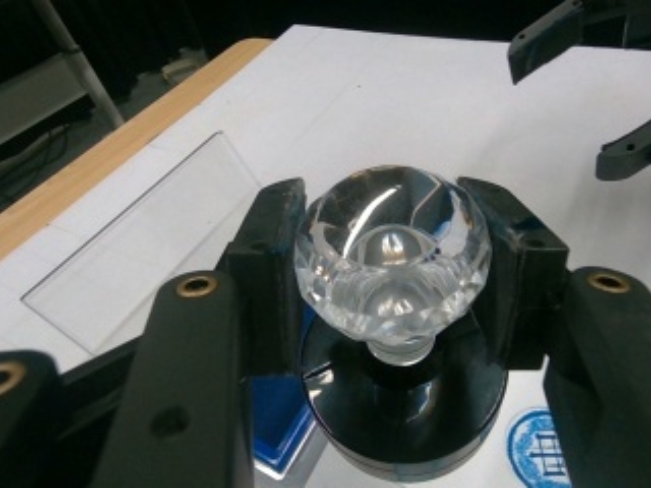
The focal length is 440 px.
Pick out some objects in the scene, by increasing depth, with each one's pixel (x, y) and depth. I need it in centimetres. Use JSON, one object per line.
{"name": "black round base", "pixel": [420, 421], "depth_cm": 10.7}
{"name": "blue round sticker", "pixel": [534, 450], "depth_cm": 21.0}
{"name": "clear acrylic sheet", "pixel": [100, 297], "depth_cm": 22.2}

